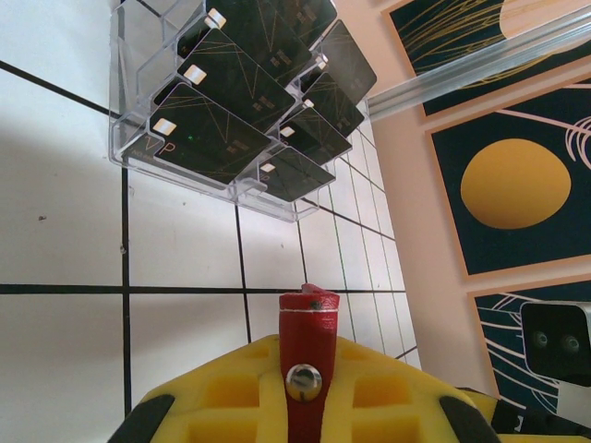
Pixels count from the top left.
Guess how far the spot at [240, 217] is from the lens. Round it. 29 cm
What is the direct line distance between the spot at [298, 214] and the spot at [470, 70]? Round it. 60 cm
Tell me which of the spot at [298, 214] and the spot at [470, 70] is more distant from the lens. The spot at [470, 70]
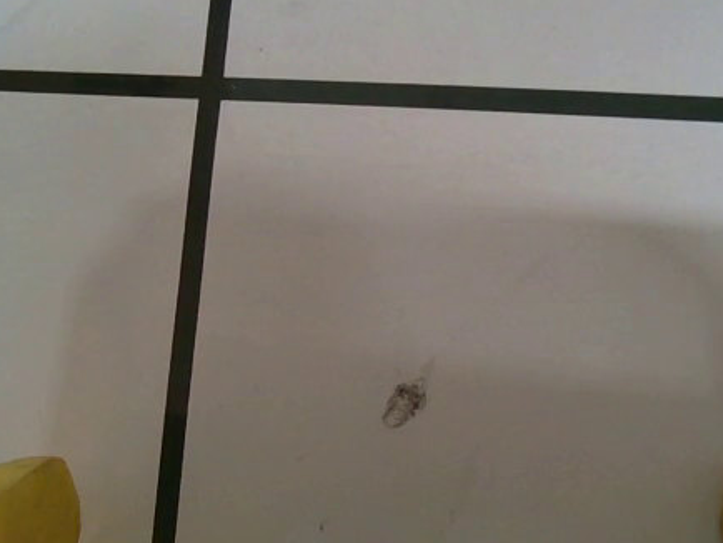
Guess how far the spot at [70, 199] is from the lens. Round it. 11 cm
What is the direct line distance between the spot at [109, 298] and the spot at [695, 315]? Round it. 9 cm
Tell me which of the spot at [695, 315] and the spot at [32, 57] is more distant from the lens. The spot at [32, 57]
